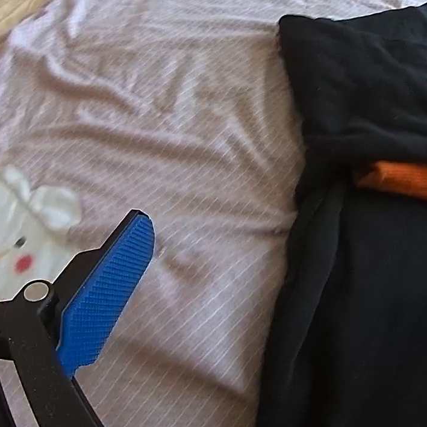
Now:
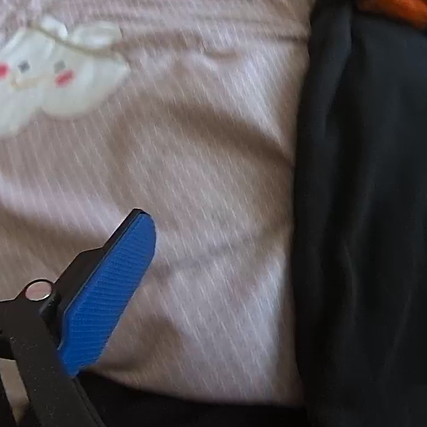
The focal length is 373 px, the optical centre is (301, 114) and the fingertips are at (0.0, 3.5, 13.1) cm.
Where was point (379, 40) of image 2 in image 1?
[371, 239]
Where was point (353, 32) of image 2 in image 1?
[342, 231]
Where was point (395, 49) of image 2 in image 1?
[390, 251]
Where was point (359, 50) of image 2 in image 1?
[345, 262]
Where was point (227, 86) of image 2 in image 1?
[185, 321]
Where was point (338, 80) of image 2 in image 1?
[314, 313]
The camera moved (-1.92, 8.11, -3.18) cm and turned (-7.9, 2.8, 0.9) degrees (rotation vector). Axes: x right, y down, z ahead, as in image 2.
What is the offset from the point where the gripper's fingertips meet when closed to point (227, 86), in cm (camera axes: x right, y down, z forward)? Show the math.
In image 1: (185, 321)
Lens distortion: too large to triangulate
Depth by eye: about 17.2 cm
Right of the camera = (x - centre x) * depth / focal length = (227 - 301) * 17.2 / 373 = -3.4 cm
Down from the camera = (y - centre y) * depth / focal length = (86 - 114) * 17.2 / 373 = -1.3 cm
Offset = (right, down, depth) - fingertips = (-3.4, -1.3, 17.2) - (0.0, 3.5, 13.1) = (-3.4, -4.8, 4.1) cm
Would closing now pinch that exact spot? no
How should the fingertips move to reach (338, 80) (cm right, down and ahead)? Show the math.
In image 1: (314, 313)
Lens distortion: too large to triangulate
Depth by eye: about 18.4 cm
Right of the camera = (x - centre x) * depth / focal length = (338 - 301) * 18.4 / 373 = 1.8 cm
Down from the camera = (y - centre y) * depth / focal length = (80 - 114) * 18.4 / 373 = -1.7 cm
Offset = (right, down, depth) - fingertips = (1.8, -1.7, 18.4) - (0.0, 3.5, 13.1) = (1.8, -5.2, 5.3) cm
Would closing now pinch that exact spot? no
